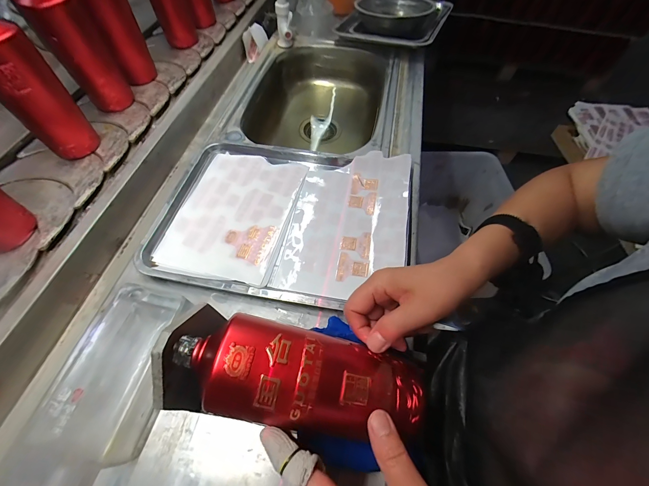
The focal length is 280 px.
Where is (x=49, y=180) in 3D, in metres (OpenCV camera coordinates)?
(-0.457, -0.104, 0.473)

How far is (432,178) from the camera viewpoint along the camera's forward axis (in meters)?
1.24

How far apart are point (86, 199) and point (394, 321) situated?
19.69 inches

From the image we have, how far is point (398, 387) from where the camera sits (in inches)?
9.51

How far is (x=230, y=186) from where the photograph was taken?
49.5cm

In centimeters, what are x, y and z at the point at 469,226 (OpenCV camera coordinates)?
(66.4, -7.5, 130.6)

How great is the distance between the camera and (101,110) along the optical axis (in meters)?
0.56

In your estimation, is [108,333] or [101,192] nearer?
[108,333]

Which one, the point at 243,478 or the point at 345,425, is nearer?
the point at 345,425

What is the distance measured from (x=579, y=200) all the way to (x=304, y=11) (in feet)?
2.54

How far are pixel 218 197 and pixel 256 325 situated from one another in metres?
0.29

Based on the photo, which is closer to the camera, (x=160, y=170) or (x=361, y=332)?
(x=361, y=332)

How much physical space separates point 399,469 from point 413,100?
65.1 centimetres

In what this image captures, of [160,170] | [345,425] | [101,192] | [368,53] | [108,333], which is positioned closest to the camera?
[345,425]

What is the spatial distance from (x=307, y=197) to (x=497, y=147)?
146.3 cm

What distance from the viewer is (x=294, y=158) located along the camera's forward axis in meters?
0.53

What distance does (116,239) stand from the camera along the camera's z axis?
462 millimetres

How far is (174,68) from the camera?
64.6 cm

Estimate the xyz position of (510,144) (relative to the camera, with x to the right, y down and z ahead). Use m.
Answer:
(0.982, -0.518, 1.500)

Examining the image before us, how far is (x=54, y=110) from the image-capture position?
1.453 ft

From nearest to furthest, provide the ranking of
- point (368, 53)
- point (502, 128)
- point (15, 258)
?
1. point (15, 258)
2. point (368, 53)
3. point (502, 128)

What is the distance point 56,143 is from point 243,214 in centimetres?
33.1

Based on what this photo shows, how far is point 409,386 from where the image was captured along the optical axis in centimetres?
24.3
